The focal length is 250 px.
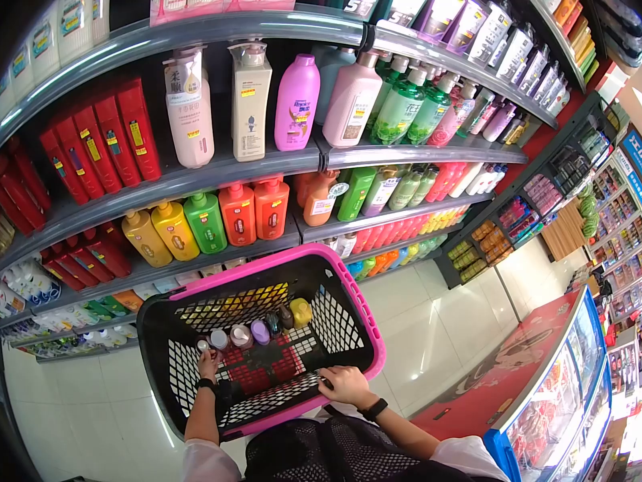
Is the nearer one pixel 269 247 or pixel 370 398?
pixel 370 398

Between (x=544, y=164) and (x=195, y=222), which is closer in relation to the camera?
(x=195, y=222)

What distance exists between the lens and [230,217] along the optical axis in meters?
0.59

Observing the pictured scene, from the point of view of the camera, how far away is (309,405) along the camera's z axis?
17.67 inches

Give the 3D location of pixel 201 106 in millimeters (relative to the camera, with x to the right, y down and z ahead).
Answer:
(-194, -213, 317)

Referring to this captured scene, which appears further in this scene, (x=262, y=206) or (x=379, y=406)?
(x=262, y=206)

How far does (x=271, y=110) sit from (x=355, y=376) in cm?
55.7

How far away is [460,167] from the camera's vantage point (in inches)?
33.33

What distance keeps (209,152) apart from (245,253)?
0.41 meters

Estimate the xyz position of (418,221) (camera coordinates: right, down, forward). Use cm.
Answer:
(48.3, -10.0, 115.8)

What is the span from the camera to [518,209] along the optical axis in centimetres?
110.7

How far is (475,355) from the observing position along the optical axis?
1436 millimetres

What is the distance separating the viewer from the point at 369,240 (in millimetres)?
1110

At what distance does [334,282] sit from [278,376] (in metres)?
0.50

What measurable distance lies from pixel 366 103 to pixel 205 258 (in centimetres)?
60.5

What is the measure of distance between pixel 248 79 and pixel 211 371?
674mm

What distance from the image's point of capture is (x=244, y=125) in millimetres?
377

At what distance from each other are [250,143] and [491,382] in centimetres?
157.4

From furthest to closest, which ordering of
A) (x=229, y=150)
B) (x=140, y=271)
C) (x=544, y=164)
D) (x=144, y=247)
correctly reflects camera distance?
(x=544, y=164), (x=140, y=271), (x=144, y=247), (x=229, y=150)

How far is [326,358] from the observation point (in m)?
0.85

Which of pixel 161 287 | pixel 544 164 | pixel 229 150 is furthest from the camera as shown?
pixel 544 164

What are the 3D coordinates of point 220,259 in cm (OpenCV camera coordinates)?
(-31.4, 5.4, 72.3)

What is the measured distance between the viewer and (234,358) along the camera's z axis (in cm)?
85.6
